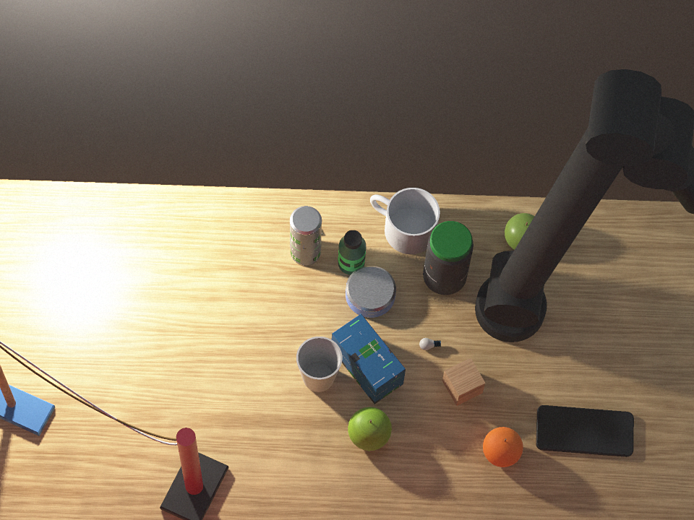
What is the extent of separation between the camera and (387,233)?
3152 millimetres

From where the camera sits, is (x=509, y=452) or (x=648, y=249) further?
(x=648, y=249)

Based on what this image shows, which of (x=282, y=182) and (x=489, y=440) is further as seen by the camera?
(x=282, y=182)

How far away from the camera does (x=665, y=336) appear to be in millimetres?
3117

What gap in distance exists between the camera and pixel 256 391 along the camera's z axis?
3.058 m

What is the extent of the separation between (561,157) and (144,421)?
110.2cm

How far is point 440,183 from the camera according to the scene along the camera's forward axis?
379.5 cm

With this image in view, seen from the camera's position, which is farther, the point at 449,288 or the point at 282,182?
the point at 282,182

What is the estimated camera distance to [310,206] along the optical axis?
3053mm

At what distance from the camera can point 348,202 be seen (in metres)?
3.204

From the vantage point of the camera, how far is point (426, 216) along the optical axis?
3.193 meters

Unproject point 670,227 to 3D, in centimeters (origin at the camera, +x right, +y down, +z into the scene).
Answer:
(56.3, -5.7, 320.1)

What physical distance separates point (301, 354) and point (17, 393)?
1.551 ft

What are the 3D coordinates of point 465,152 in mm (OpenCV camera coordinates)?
(237, -215, 3663)

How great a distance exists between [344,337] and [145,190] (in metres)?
0.464

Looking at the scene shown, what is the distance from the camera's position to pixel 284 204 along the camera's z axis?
10.498 feet

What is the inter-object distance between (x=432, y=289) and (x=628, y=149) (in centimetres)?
74.8
